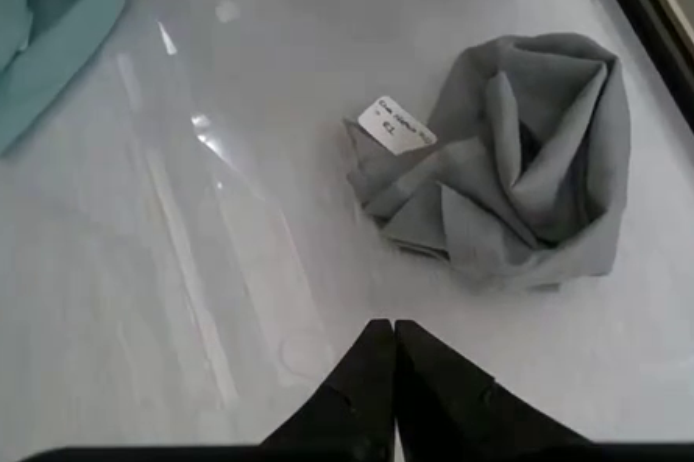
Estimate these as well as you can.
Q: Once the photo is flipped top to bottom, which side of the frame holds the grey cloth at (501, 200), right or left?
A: right
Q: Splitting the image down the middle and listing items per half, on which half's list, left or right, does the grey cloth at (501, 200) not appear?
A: left
